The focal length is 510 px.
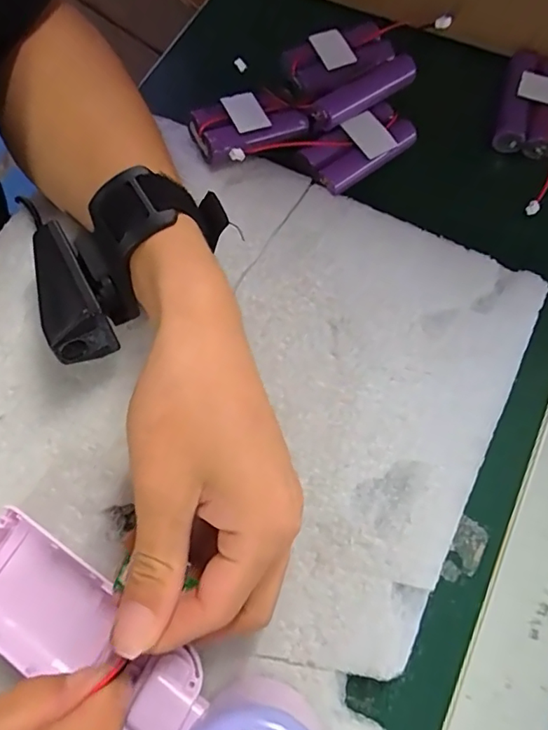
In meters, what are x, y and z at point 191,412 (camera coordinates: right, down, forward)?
(-0.029, 0.016, 0.179)

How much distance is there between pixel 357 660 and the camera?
22.6 centimetres

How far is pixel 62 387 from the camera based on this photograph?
250 millimetres

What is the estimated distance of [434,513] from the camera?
24.7cm

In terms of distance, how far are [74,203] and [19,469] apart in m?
0.132

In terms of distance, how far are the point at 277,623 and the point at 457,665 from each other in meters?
0.082

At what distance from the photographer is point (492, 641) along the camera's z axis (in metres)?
0.243

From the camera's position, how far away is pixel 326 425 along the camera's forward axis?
0.840 ft

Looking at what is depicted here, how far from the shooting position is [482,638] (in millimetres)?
243

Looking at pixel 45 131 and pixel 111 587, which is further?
pixel 45 131

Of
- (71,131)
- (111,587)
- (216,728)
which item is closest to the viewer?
(216,728)

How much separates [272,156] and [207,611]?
242 millimetres

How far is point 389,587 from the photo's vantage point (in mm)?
236

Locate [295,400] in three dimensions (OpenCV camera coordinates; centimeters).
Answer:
(1.0, 1.7, 25.8)

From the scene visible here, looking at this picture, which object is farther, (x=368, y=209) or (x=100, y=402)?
(x=368, y=209)

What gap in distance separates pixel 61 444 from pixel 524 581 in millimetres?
226

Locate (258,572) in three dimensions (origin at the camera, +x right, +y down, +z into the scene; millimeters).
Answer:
(-6, 69, 178)

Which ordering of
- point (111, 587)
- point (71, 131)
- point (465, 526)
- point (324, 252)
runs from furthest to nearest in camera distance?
point (324, 252), point (465, 526), point (71, 131), point (111, 587)

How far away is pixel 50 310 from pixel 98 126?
0.092 m

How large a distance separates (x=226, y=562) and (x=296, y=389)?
0.332ft

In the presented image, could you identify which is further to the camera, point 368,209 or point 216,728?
point 368,209

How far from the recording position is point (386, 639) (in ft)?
0.758

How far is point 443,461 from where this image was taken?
0.832ft
